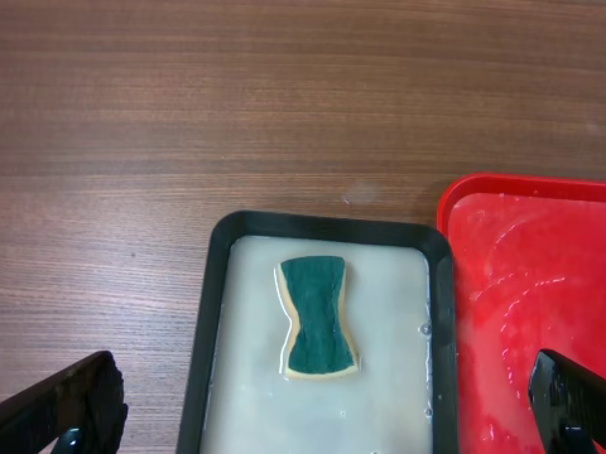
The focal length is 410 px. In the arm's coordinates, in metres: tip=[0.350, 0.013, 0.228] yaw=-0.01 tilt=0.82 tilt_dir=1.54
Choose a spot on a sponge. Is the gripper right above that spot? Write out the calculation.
Sponge: pixel (318, 355)
Where the gripper would land: (317, 379)
Error right in the picture ≈ 0.001 m
Error up in the picture ≈ 0.017 m
Picture right, in the arm's axes = (cos(yaw), sin(yaw)) = (cos(-0.01), sin(-0.01)) = (1.000, -0.010)
Picture up, in the arm's axes = (-sin(yaw), cos(yaw)) = (0.010, 1.000)
Move = error right × picture right + error up × picture up = 0.001 × (1.000, -0.010) + 0.017 × (0.010, 1.000) = (0.001, 0.017) m
New position = tip + move = (0.350, 0.013) + (0.001, 0.017) = (0.351, 0.030) m
Distance to move = √(0.001² + 0.017²) = 0.017 m
Lined up (within 0.02 m)? 0.017 < 0.02, so yes
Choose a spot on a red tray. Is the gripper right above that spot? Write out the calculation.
Red tray: pixel (594, 259)
Where the gripper would land: (317, 379)
Error right in the picture ≈ 0.243 m
Error up in the picture ≈ 0.100 m
Picture right, in the arm's axes = (cos(yaw), sin(yaw)) = (cos(-0.01), sin(-0.01)) = (1.000, -0.010)
Picture up, in the arm's axes = (-sin(yaw), cos(yaw)) = (0.010, 1.000)
Move = error right × picture right + error up × picture up = 0.243 × (1.000, -0.010) + 0.100 × (0.010, 1.000) = (0.244, 0.098) m
New position = tip + move = (0.350, 0.013) + (0.244, 0.098) = (0.594, 0.111) m
Distance to move = √(0.244² + 0.098²) = 0.263 m
Lined up (within 0.02 m)? 0.263 ≥ 0.02, so no
